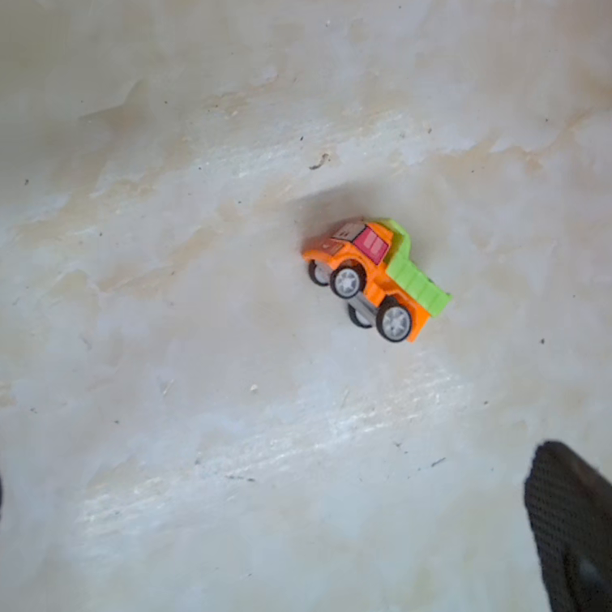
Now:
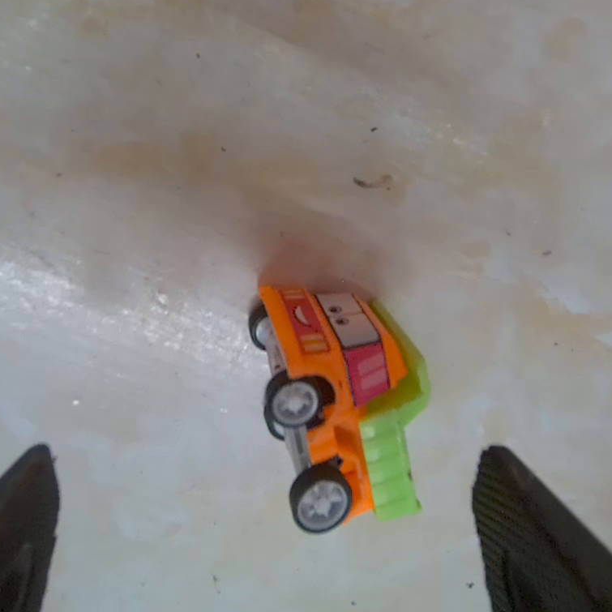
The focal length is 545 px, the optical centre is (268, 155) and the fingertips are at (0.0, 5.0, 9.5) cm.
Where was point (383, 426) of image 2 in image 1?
[398, 265]
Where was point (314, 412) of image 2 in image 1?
[359, 282]
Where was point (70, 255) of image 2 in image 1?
[201, 311]
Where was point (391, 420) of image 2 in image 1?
[400, 259]
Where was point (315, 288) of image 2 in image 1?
[330, 234]
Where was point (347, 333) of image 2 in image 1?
[350, 235]
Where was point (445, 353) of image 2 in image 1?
[419, 218]
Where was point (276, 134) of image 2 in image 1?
[259, 175]
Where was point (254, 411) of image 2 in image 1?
[346, 321]
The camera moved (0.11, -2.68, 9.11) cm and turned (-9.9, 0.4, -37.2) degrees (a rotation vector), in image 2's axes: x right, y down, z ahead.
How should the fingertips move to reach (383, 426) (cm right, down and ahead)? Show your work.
Match in image 1: (398, 265)
Lens distortion: small
With the camera's turn undone = (398, 265) rotated by (9.9, -0.4, 37.2) degrees = (329, 228)
Disparity in y = 228 - 426 = -198 px
Pixels from centre = 228 - 155 = 73 px
Depth = (focal length * move down - pixels from centre * move ahead) / disparity = (545 * (-2.68) - 73 * 9.11) / (-198) = (-1460.6 - 665.03) / (-198) = -2125.63 / (-198) = 10.7 cm
Right of the camera ≈ 2.3 cm
Down from the camera ≈ 5.0 cm
From the fingertips = (right, down, depth) - fingertips = (2.3, 5.0, 10.7) - (0.0, 5.0, 9.5) = (2.3, 0.0, 1.2) cm
Is that point where the fingertips would close? maybe
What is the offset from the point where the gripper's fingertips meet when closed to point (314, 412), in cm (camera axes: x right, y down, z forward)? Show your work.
Match in image 1: (359, 282)
Lens distortion: small
With the camera's turn undone = (359, 282) rotated by (9.9, -0.4, 37.2) degrees = (289, 219)
Disparity in y = 219 - 412 = -193 px
Pixels from centre = 219 - 155 = 64 px
Depth = (focal length * move down - pixels from centre * move ahead) / disparity = (545 * (-2.68) - 64 * 9.11) / (-193) = (-1460.6 - 583.04) / (-193) = -2043.64 / (-193) = 10.6 cm
Right of the camera ≈ 0.9 cm
Down from the camera ≈ 4.7 cm
From the fingertips = (right, down, depth) - fingertips = (0.9, 4.7, 10.6) - (0.0, 5.0, 9.5) = (0.9, -0.3, 1.1) cm
Is that point where the fingertips would close? maybe
